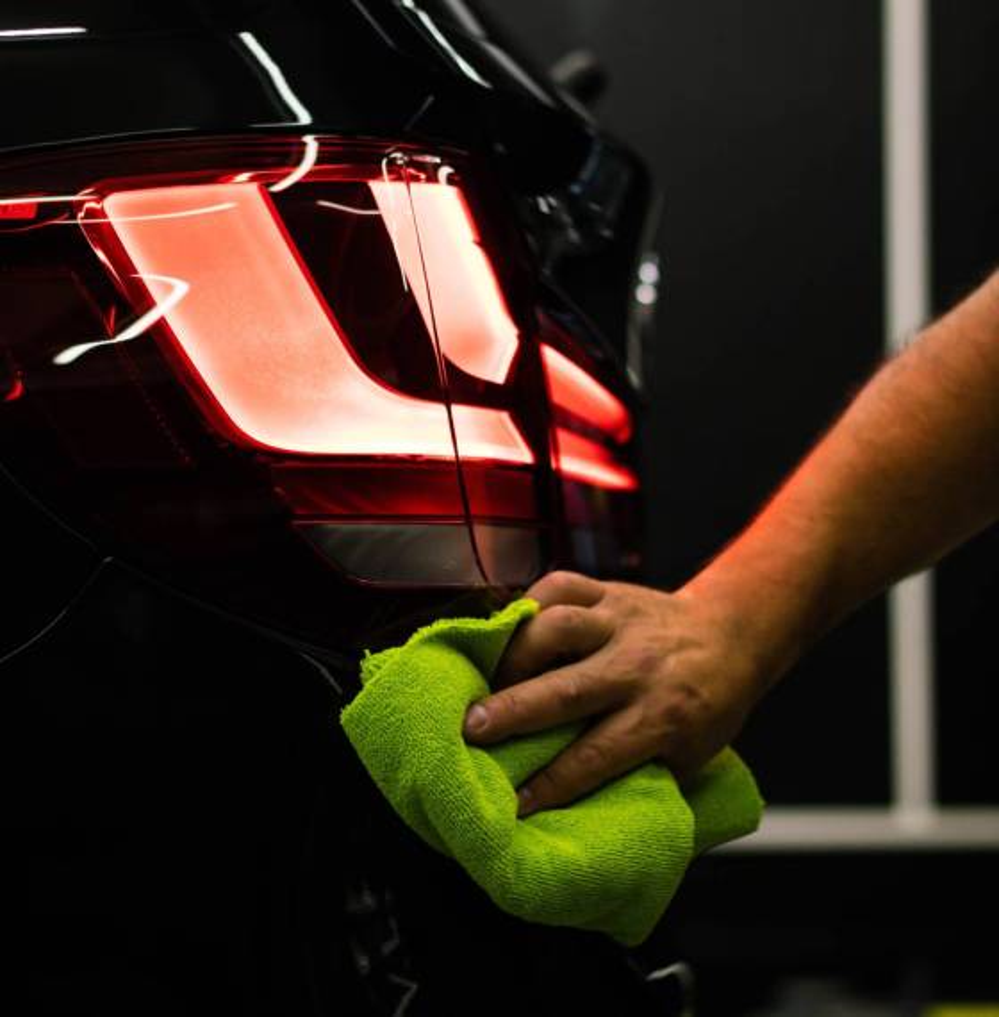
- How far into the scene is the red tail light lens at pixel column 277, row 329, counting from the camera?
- about 119.7 centimeters
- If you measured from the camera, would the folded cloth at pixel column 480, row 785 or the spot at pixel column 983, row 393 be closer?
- the folded cloth at pixel column 480, row 785
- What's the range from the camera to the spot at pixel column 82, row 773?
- about 117.6 centimeters
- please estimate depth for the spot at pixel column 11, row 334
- about 117.0 centimeters
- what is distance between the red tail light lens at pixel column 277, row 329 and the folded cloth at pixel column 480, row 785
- about 27.8 centimeters
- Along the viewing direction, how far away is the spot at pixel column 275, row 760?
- about 119.1 centimeters
